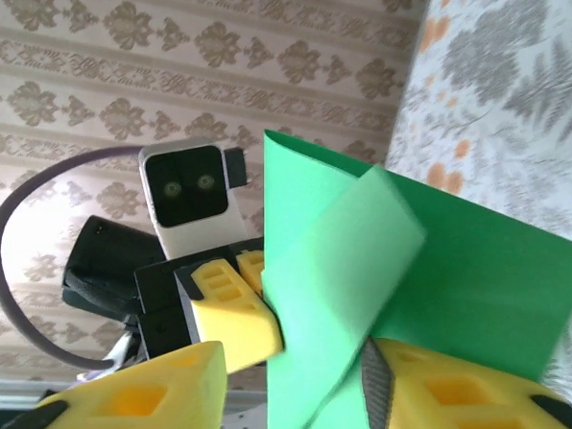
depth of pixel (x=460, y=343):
3.1 inches
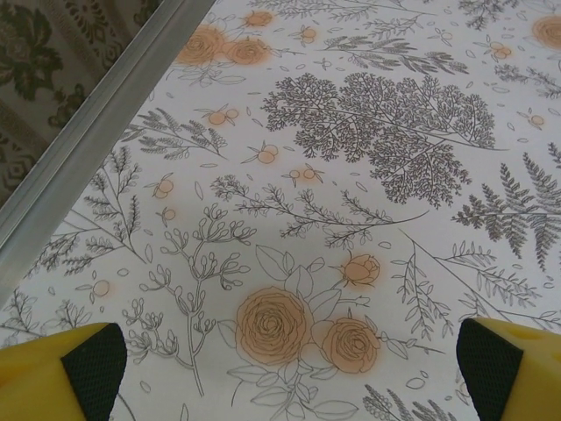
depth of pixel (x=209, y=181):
8.5 inches
